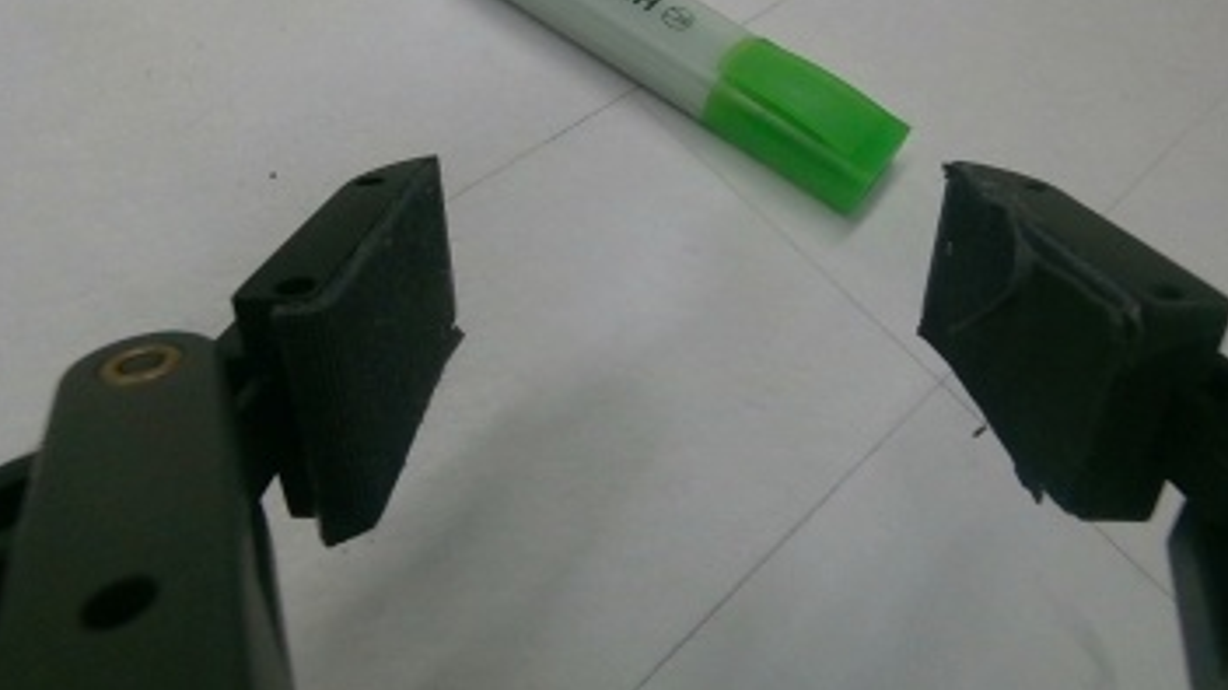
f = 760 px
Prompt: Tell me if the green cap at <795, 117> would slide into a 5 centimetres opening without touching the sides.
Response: Yes

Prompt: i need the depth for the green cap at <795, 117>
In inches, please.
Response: 6.3 inches

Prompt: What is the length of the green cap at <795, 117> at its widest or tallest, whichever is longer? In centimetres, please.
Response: 4.0 centimetres

